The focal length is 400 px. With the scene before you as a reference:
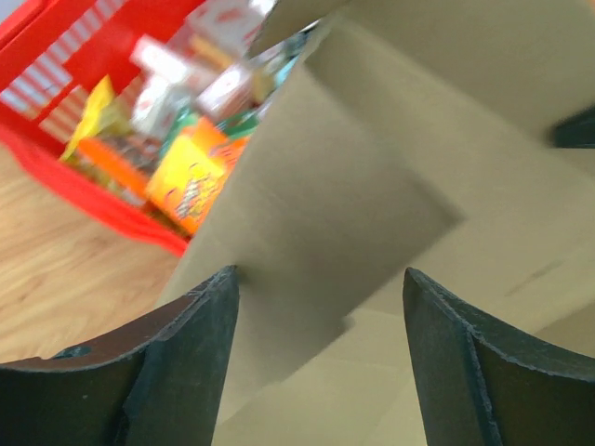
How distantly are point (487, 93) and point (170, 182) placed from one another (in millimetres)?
281

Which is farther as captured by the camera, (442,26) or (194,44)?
(194,44)

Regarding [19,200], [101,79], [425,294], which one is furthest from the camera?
[19,200]

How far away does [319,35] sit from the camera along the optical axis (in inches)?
6.25

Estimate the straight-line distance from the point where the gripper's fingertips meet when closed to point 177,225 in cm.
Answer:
27.2

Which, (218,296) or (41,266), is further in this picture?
(41,266)

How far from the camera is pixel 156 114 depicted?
18.71 inches

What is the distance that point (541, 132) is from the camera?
19.7 cm

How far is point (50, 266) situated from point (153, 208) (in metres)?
0.242

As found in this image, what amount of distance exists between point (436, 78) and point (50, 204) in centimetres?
55.7

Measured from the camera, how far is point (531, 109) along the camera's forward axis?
7.27 inches

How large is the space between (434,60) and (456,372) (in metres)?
0.133

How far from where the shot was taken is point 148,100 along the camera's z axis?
471 millimetres

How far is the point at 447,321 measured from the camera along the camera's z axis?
9.5 cm

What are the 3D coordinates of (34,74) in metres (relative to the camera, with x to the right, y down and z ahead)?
(-0.245, -0.139, 0.390)

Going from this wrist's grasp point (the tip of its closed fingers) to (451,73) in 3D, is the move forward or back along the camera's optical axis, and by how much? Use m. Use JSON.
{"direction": "forward", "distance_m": 0.025}

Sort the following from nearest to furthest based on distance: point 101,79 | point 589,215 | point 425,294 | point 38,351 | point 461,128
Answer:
point 425,294 → point 461,128 → point 589,215 → point 101,79 → point 38,351

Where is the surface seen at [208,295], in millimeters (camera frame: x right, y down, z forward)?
(-24, 20, 112)

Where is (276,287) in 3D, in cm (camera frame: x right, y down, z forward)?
(-0.8, 2.5, 15.8)

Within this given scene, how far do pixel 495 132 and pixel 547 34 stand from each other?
2.31 inches

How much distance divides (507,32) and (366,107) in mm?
65

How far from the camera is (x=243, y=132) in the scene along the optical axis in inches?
18.63

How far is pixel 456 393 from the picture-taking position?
0.290 ft

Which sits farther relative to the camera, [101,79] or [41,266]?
[41,266]

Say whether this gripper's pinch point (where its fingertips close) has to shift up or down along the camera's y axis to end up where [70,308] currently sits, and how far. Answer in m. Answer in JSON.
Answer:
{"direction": "down", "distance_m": 0.089}

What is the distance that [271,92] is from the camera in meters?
0.538

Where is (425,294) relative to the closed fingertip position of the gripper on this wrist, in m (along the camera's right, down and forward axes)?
(0.029, 0.002, -0.032)
